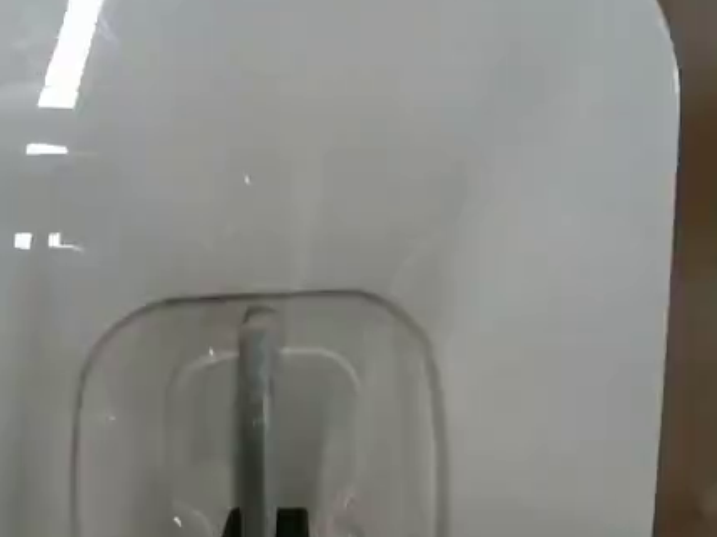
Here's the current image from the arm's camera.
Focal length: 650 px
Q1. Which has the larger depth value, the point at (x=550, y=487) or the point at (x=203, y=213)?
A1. The point at (x=550, y=487)

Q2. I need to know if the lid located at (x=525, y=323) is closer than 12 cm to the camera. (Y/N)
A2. N

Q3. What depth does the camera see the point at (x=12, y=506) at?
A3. About 14.5 cm

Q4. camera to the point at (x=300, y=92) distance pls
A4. About 15.1 cm

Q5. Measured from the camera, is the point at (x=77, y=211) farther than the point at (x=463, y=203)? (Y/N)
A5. N

